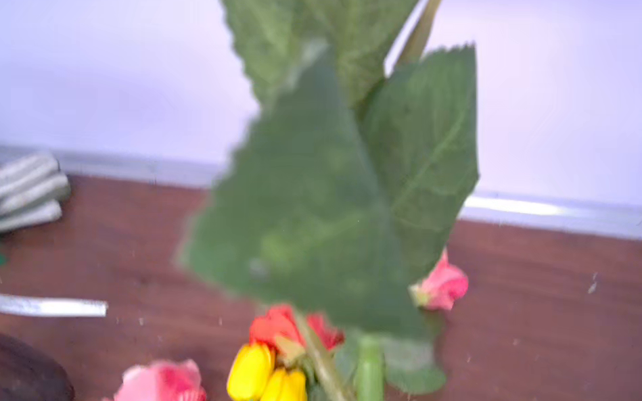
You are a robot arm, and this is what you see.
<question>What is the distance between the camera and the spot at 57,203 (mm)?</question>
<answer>About 563mm from the camera.</answer>
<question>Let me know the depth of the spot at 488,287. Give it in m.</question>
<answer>It's 0.413m away.</answer>
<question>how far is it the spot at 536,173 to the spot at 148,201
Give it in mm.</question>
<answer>I get 434mm.</answer>
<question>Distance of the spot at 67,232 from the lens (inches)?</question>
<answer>21.4in.</answer>
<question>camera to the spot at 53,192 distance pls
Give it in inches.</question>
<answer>The camera is 22.6in from the spot at 53,192.</answer>
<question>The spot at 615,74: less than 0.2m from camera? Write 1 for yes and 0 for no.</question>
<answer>0</answer>
